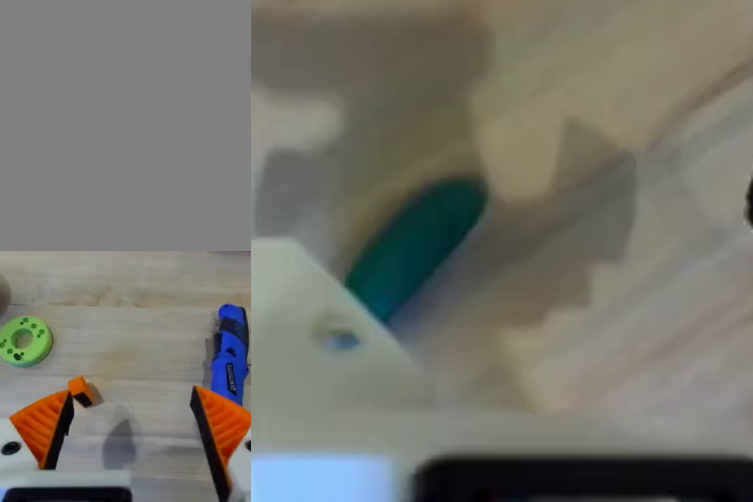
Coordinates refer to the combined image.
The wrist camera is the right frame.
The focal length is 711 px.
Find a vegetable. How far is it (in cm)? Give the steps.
Location: (414, 242)
Edge pixels: (394, 213), (444, 263)
Span in the image = √((444 - 394)² + (263 - 213)²) = 71 px
Physical span ≈ 3.2 cm
Depth = focal length × physical span / span in the image = 711 × 3.2 / 71 = 32.0 cm
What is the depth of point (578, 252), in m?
0.361
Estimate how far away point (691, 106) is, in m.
0.366
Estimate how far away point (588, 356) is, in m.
0.365
